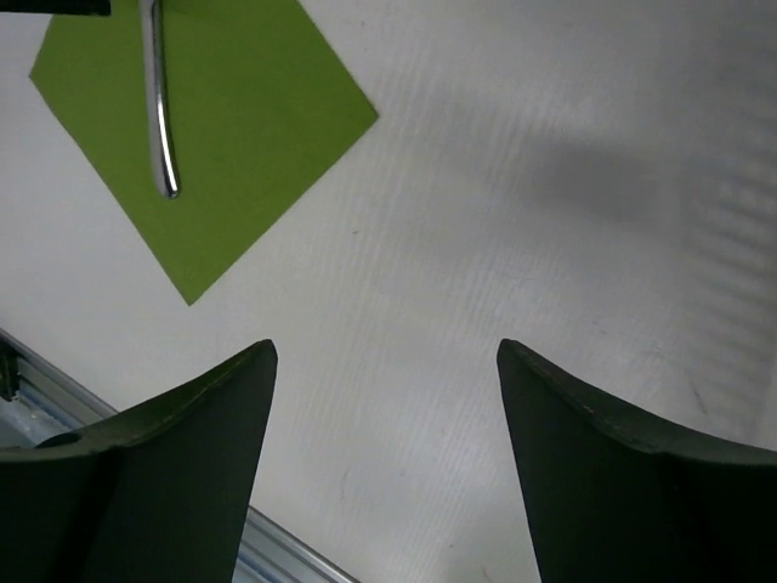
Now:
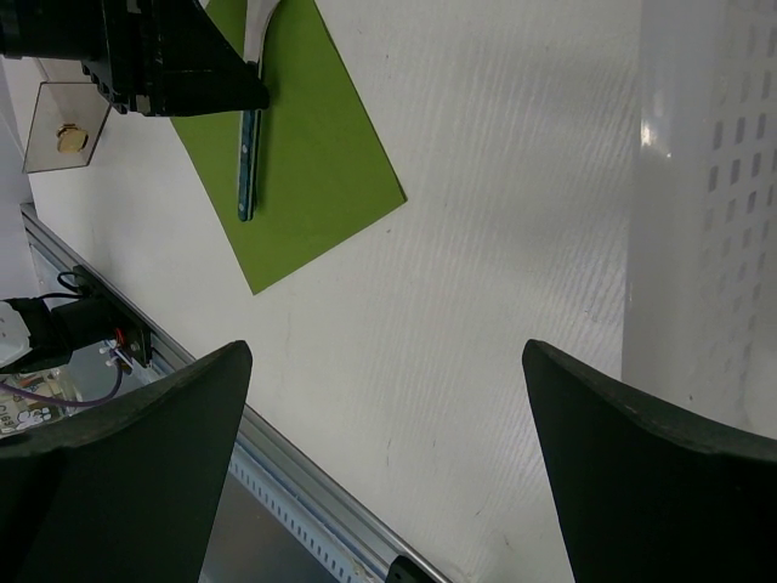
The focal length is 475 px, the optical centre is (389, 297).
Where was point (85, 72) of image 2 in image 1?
out of view
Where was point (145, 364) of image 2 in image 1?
[9, 397]
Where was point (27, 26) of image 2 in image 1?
out of view
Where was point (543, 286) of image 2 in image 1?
[546, 295]
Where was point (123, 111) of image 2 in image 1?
moved
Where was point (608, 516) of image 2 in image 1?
on the gripper
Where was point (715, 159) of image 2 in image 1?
moved
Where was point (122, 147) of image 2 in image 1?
out of view
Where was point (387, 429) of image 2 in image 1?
[344, 460]
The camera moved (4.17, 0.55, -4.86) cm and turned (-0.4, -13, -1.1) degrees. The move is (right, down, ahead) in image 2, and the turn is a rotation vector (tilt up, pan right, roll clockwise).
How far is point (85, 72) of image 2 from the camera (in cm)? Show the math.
In image 1: out of view, so can't triangulate
Estimated depth ≈ 27.1 cm
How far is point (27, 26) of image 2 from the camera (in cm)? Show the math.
In image 1: out of view, so can't triangulate
Estimated depth ≈ 21.5 cm
